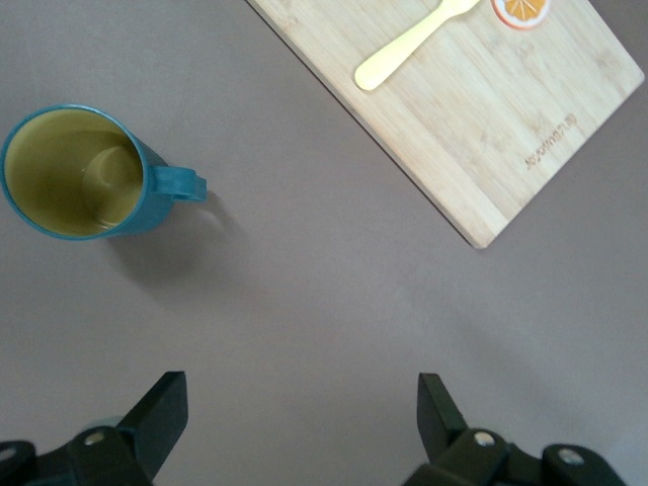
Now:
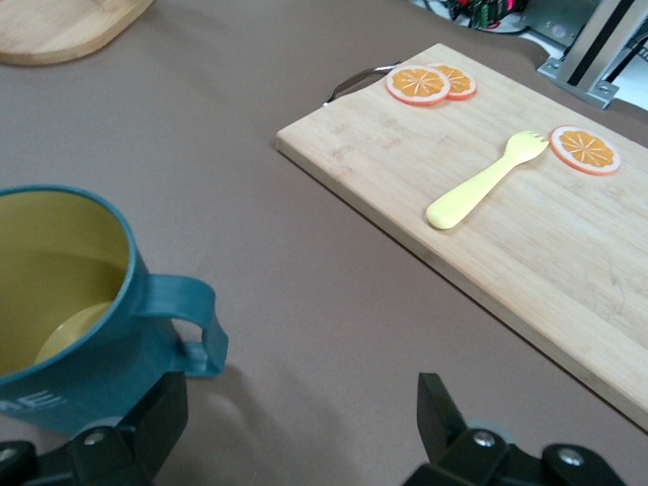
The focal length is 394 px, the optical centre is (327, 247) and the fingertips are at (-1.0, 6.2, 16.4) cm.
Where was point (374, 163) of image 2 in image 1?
[318, 12]
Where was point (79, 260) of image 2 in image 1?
[93, 131]
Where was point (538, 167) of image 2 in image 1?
[469, 18]
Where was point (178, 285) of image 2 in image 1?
[175, 174]
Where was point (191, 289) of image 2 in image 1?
[183, 176]
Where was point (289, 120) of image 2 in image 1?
out of view
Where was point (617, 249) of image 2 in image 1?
[498, 109]
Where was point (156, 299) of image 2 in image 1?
[163, 185]
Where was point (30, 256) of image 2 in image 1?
[63, 137]
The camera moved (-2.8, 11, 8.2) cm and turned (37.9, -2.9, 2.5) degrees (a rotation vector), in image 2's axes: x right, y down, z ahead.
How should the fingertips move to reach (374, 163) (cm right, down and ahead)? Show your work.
Match in image 1: (318, 12)
Lens distortion: small
Without the rotation = (318, 12) rotated by (-37.9, 2.9, -2.5) degrees = (335, 296)
Shift in y = 296 − 163 = 133 px
Pixels from centre = 296 − 247 = 49 px
Depth = (focal length × move down − pixels from centre × move ahead) / shift = (394 × 11 − 49 × 8.2) / 133 = (4334 − 401.8) / 133 = 3932.2 / 133 = 29.6 cm
Right of the camera = (x − centre x) × depth / focal length = (374 − 327) × 29.6 / 394 = 3.5 cm
Down from the camera = (y − centre y) × depth / focal length = (163 − 247) × 29.6 / 394 = -6.3 cm
Offset = (right, down, depth) − fingertips = (3.5, -6.3, 29.6) − (-1.0, 6.2, 16.4) = (4.5, -12.5, 13.2) cm
Between the fingers? no
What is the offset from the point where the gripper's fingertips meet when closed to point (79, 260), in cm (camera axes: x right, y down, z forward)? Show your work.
Match in image 1: (93, 131)
Lens distortion: small
Without the rotation = (93, 131) rotated by (-37.9, 2.9, -2.5) degrees = (112, 412)
Shift in y = 412 − 260 = 152 px
Pixels from centre = 412 − 247 = 165 px
Depth = (focal length × move down − pixels from centre × move ahead) / shift = (394 × 11 − 165 × 8.2) / 152 = (4334 − 1353) / 152 = 2981 / 152 = 19.6 cm
Right of the camera ≈ -12.5 cm
Down from the camera ≈ 0.7 cm
Offset = (right, down, depth) − fingertips = (-12.5, 0.7, 19.6) − (-1.0, 6.2, 16.4) = (-11.5, -5.5, 3.2) cm
Between the fingers? no
